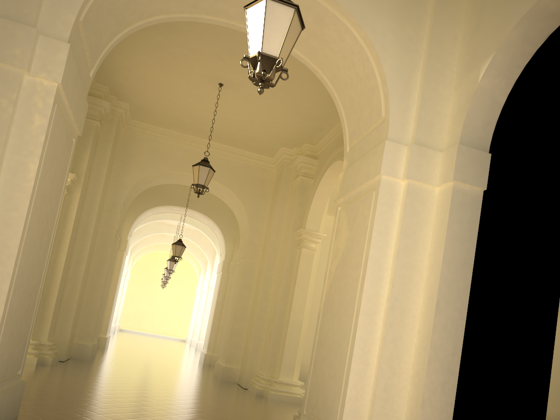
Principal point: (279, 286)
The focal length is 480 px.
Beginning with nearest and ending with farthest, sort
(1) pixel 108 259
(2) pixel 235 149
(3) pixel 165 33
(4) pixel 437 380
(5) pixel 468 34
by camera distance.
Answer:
(4) pixel 437 380
(5) pixel 468 34
(3) pixel 165 33
(1) pixel 108 259
(2) pixel 235 149

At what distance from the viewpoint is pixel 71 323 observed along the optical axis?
38.1 ft

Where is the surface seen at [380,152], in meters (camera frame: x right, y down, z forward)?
(1.21, -1.60, 5.73)

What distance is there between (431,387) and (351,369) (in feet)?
2.87

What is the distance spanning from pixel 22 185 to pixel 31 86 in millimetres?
986

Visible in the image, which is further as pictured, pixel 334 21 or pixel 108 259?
pixel 108 259

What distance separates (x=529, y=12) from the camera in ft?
15.7

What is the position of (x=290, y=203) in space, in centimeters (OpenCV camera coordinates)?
(28, -227, 1306)

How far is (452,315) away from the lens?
534 cm

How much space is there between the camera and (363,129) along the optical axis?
6.44 meters

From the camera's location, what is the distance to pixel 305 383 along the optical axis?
17.6m

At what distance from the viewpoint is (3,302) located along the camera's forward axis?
454 cm

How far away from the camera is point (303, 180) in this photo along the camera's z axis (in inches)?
495

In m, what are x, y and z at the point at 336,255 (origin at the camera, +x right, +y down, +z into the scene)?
(0.77, -0.42, 6.61)

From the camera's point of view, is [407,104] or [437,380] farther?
[407,104]

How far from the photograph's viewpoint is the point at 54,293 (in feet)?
35.6

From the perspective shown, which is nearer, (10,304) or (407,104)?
(10,304)

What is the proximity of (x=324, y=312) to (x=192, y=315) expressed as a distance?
93.6ft

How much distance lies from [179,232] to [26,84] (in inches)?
880

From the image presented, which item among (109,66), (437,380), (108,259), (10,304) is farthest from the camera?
(108,259)

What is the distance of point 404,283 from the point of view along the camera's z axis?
5.54 m

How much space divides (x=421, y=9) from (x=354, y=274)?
3.39m

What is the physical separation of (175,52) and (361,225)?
236 inches
